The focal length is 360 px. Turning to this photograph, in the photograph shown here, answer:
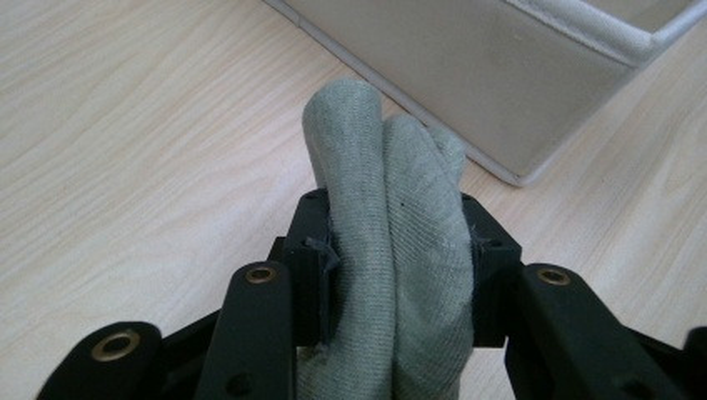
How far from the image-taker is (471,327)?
77mm

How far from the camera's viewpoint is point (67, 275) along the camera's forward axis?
18.4 centimetres

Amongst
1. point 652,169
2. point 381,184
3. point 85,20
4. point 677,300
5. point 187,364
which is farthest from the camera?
point 85,20

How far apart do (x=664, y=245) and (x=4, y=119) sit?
1.300ft

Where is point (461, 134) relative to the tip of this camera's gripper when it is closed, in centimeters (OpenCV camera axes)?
(5.3, -4.6, 9.9)

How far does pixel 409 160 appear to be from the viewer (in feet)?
0.289

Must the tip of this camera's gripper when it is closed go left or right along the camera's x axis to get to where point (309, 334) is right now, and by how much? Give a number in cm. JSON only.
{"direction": "left", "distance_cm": 1.9}

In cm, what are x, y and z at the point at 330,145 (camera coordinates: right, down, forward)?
(-0.6, -1.4, 9.0)

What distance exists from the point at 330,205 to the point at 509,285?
0.044 meters

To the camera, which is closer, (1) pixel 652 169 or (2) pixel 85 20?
(1) pixel 652 169

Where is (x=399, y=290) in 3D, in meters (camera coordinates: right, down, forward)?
(0.010, 0.020, 0.081)

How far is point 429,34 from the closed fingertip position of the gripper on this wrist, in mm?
111

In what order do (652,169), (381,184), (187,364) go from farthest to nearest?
1. (652,169)
2. (381,184)
3. (187,364)

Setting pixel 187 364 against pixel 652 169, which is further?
pixel 652 169

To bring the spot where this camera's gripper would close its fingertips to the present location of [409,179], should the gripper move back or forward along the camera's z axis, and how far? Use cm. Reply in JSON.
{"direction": "back", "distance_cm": 2.8}

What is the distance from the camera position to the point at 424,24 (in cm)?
17.3

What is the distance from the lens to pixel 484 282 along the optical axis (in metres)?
0.078

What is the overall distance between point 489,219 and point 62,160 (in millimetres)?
237

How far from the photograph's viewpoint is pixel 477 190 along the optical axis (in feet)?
0.702

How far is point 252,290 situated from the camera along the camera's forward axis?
68 millimetres

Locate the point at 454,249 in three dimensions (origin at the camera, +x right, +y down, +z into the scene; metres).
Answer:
(0.021, 0.010, 0.076)

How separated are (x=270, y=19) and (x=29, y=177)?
0.180 metres

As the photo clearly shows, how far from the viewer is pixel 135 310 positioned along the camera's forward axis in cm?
18.0

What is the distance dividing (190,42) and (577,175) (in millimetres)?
268

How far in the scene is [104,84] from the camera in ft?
0.759

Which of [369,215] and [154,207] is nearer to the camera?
[369,215]

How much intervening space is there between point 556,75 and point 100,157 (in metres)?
0.240
